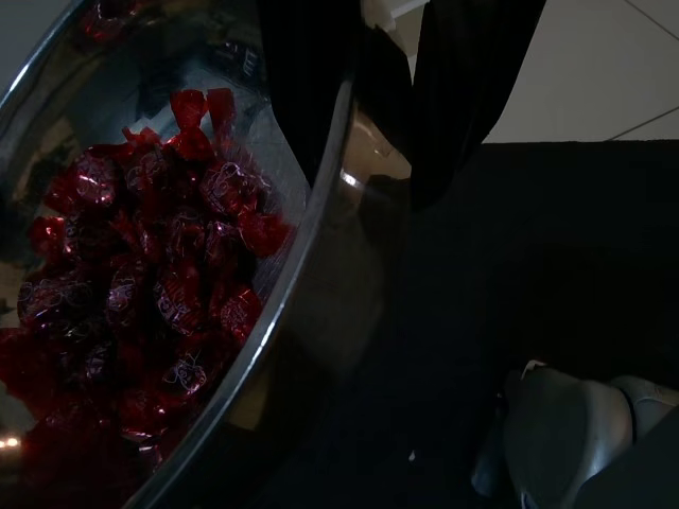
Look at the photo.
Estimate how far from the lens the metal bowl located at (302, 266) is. 6.9 cm.
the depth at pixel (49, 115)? 19.2 cm.
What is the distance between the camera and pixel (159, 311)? 15.7 cm.
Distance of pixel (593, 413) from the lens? 25.7 cm.
